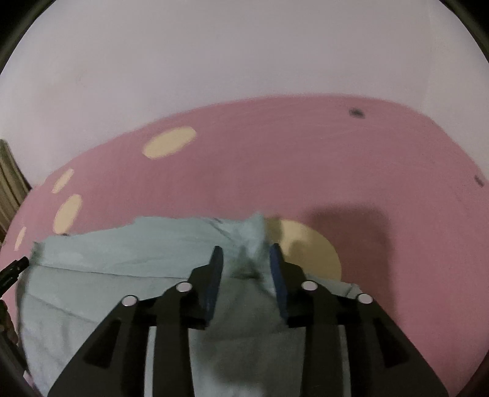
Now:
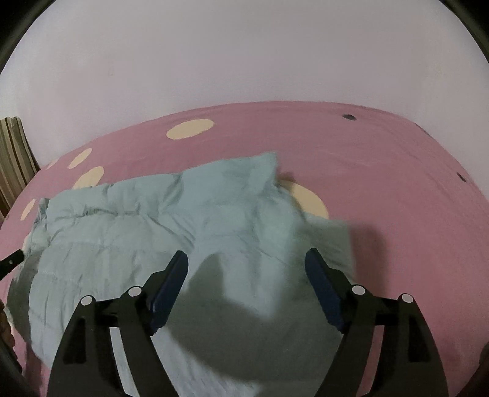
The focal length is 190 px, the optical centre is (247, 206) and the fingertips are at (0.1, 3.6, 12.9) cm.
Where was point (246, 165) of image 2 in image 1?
[234, 231]
